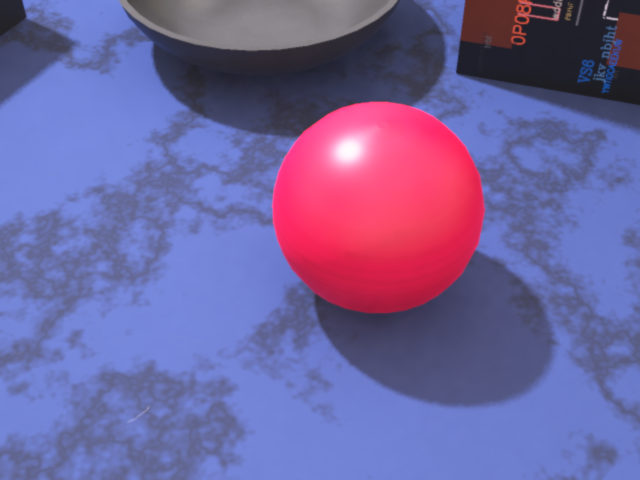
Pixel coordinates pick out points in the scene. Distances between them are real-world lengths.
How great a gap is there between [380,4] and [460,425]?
209mm

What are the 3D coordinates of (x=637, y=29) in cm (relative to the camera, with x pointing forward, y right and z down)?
(36.3, 12.5, -8.3)

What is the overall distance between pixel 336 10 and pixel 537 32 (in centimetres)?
10.0

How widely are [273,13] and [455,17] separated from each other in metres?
0.085

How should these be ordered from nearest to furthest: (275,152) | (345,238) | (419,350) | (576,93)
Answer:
1. (345,238)
2. (419,350)
3. (275,152)
4. (576,93)

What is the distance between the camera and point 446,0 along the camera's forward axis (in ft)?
1.461

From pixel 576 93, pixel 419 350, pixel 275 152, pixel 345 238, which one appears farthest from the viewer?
pixel 576 93

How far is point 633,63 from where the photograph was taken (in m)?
0.374

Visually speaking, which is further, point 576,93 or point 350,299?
point 576,93

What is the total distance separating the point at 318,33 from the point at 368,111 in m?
0.152

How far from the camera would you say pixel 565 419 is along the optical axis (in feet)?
0.911

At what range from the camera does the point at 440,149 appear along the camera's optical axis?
0.270 meters

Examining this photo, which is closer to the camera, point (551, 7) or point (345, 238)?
point (345, 238)

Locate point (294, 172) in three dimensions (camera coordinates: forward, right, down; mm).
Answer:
(276, -8, -20)

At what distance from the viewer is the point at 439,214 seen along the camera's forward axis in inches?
10.41

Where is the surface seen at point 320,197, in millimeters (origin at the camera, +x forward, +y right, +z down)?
(266, 0, -12)

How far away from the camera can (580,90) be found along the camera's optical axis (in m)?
0.389

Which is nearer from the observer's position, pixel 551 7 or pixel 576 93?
pixel 551 7

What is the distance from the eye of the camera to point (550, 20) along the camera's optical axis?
37.1cm

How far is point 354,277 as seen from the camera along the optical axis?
26.9cm

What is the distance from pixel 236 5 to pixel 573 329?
0.227 m

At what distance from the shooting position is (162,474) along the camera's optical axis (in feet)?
0.867

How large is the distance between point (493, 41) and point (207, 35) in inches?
5.00
